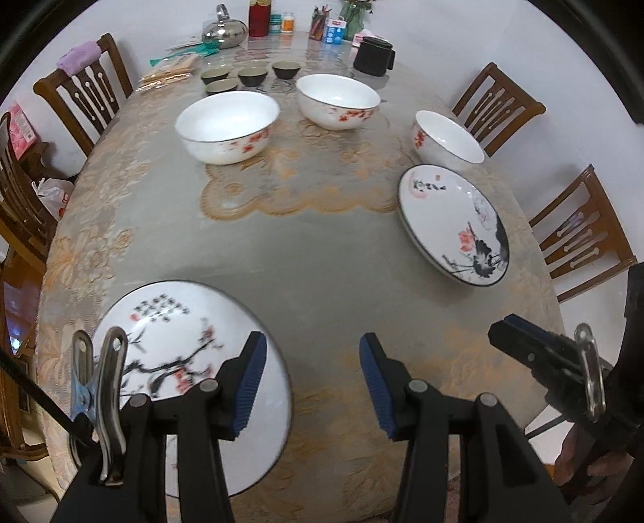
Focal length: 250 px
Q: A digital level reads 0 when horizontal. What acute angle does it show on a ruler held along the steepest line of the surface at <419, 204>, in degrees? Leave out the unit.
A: 10
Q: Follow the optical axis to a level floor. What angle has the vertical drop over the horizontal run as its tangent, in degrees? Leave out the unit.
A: 63
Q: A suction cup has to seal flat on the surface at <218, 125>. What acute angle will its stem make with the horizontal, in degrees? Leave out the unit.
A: 49
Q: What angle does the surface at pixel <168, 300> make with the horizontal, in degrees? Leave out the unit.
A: 46
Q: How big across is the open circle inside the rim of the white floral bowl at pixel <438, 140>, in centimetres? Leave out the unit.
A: 12.0
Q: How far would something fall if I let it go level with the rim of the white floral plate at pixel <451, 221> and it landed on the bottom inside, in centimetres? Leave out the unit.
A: 2.5
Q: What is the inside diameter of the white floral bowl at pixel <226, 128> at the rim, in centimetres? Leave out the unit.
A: 11.7
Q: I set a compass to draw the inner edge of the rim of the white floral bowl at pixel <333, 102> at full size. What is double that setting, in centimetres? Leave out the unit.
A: 11.8
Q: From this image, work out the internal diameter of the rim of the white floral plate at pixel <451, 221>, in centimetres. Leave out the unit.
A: 17.3
